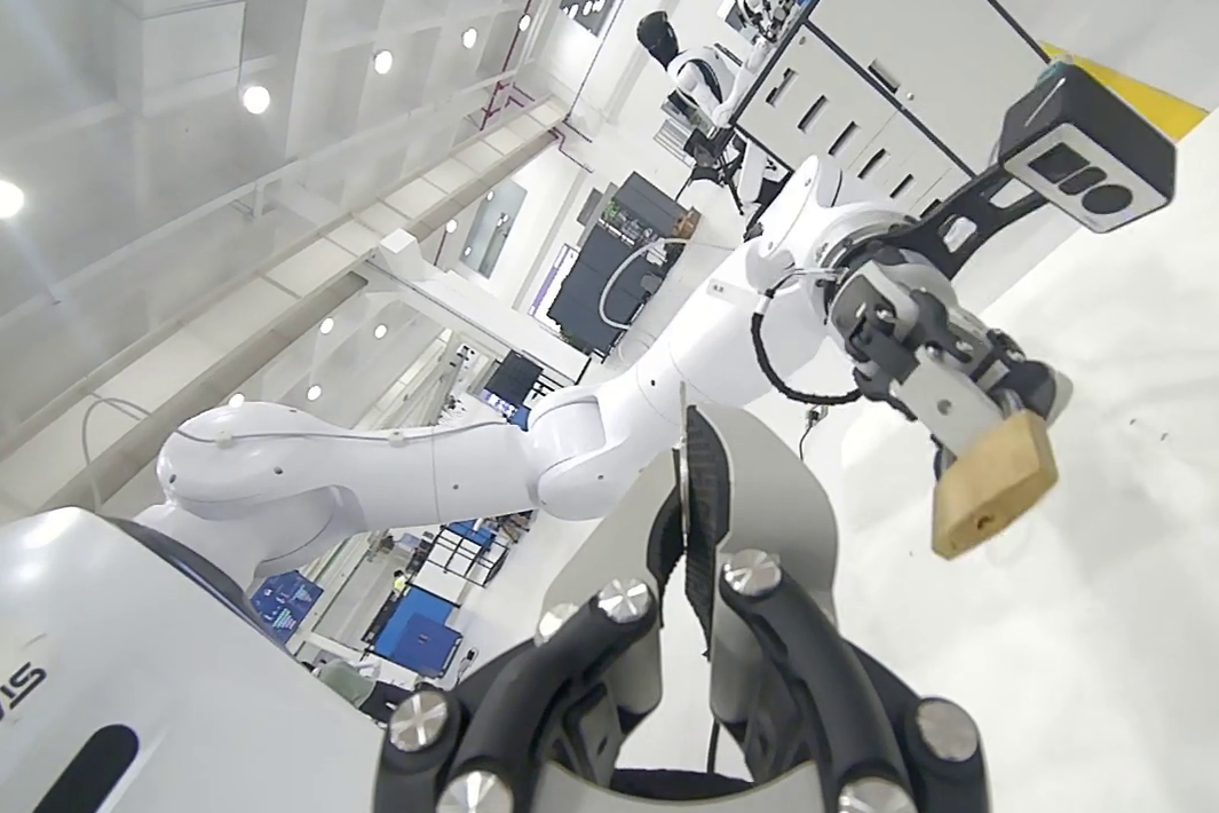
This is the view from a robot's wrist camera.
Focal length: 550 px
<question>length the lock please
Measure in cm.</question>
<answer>The span of the lock along its longest direction is 4.7 centimetres.</answer>
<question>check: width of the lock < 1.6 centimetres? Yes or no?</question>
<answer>No</answer>
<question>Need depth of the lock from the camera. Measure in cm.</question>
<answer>Along the camera's viewing axis, the lock is 17.1 centimetres out.</answer>
